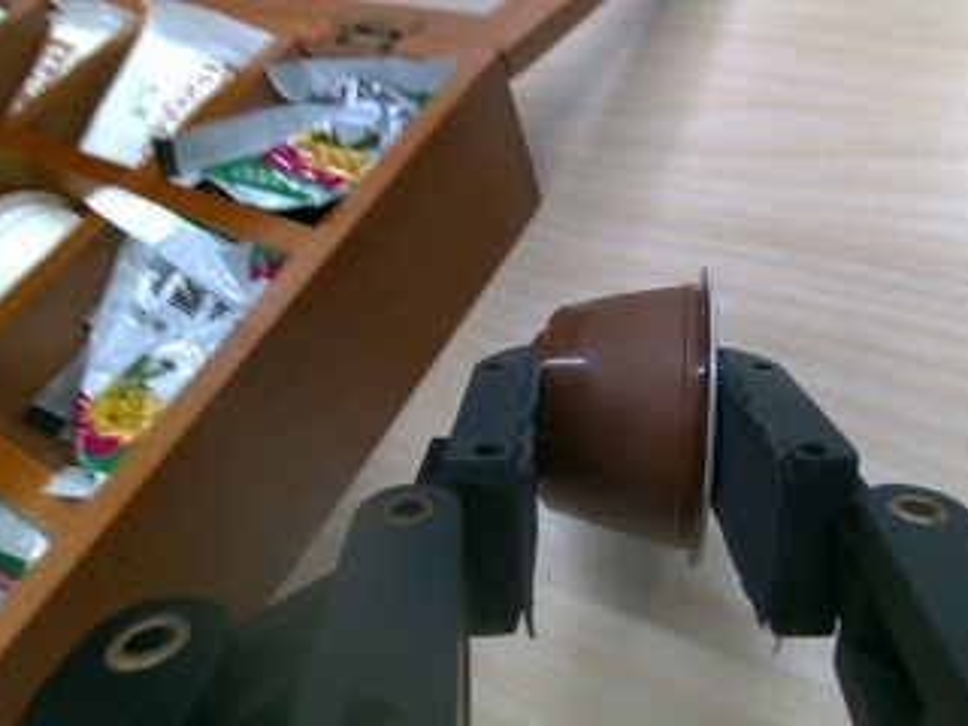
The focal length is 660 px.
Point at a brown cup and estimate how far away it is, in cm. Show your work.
Position in the image: (624, 352)
Edges: (621, 298), (630, 533)
Size in the image = sqrt((630 - 621)**2 + (533 - 298)**2) = 235 px
Actual size ~ 3.9 cm
Distance from the camera = focal length * actual size / size in the image = 660 * 3.9 / 235 = 11.0 cm
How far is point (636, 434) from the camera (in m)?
0.096
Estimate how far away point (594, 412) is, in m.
0.098
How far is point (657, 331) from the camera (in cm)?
10.1
